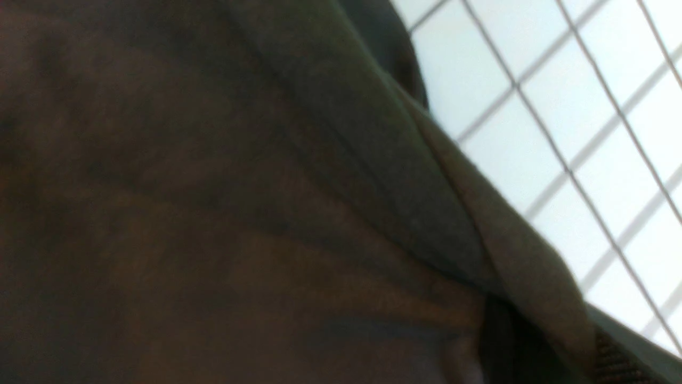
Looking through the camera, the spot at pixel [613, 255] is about 9.9 inches away.
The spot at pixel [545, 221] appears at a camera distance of 9.3 inches.
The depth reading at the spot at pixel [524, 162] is 9.1 inches.
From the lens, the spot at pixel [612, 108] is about 9.7 inches away.
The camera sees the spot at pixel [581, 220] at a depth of 9.6 inches.
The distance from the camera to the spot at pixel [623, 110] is 9.7 inches.
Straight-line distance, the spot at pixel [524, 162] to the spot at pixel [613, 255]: 2.9 inches.
